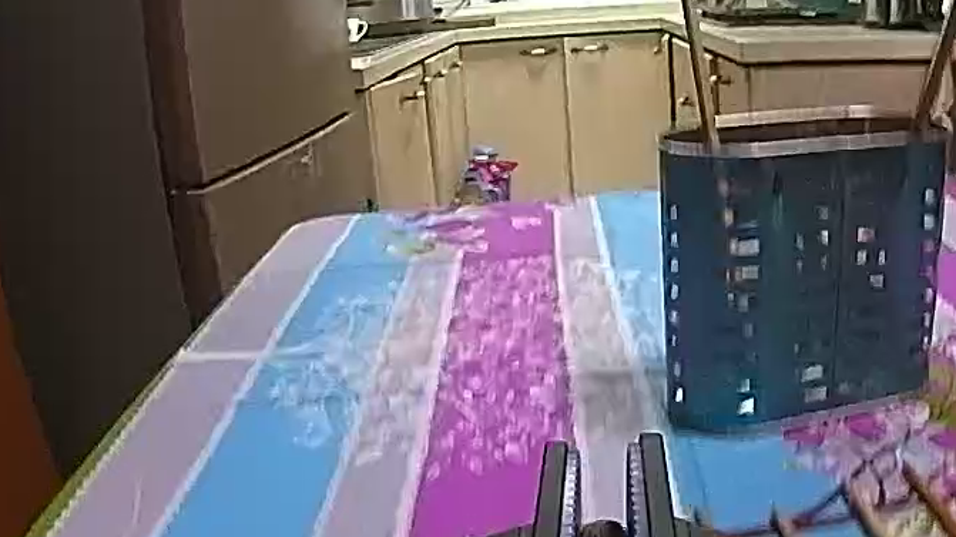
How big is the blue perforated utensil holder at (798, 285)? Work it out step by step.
Actual size ≈ 15.7 cm
Opposite edges: (801, 112), (810, 413)
Apparent size = sqrt((810 - 801)^2 + (413 - 112)^2) = 301 px
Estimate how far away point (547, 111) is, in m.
3.320
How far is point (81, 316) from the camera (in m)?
0.947
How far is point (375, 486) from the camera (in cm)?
38.9
